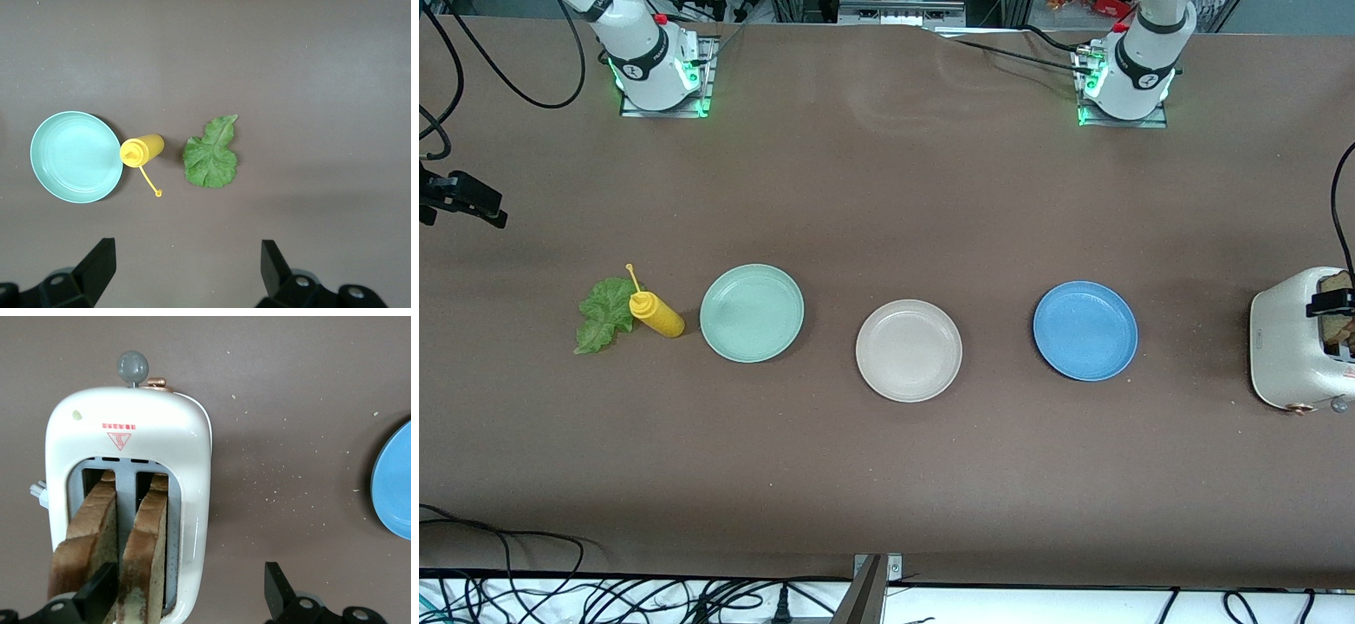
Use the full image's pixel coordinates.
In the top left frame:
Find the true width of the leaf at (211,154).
Somewhere near 10.4 centimeters.

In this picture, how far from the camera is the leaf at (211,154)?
53.0 centimeters from the camera.

